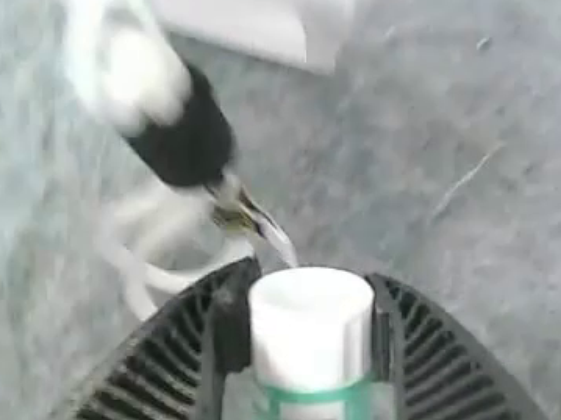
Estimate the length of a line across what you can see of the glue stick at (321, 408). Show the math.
True size: about 2.0 cm
Edges: (257, 408), (369, 408)
Size in pixels = 369 - 257 = 112 px
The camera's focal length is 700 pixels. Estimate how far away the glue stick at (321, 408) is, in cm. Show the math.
Depth = focal length * true size / size in pixels = 700 * 2.0 / 112 = 12.5 cm
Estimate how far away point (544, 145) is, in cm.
30.0
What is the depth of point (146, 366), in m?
0.103
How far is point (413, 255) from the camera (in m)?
0.277
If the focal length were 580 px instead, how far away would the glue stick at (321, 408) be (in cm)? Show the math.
Depth = focal length * true size / size in pixels = 580 * 2.0 / 112 = 10.4 cm
